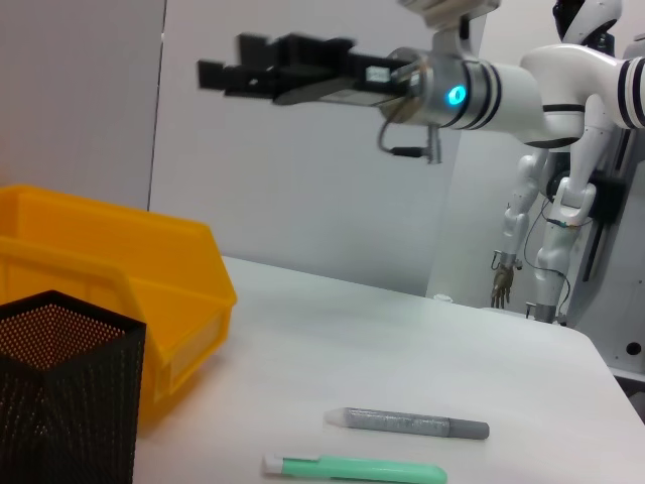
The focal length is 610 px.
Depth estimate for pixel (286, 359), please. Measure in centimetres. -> about 57.5 cm
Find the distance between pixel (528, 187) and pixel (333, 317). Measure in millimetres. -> about 1851 mm
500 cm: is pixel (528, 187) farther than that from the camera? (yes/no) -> no
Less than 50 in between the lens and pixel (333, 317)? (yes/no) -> yes
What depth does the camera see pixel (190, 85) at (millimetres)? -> about 805 mm
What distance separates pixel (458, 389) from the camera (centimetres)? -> about 57.1 cm
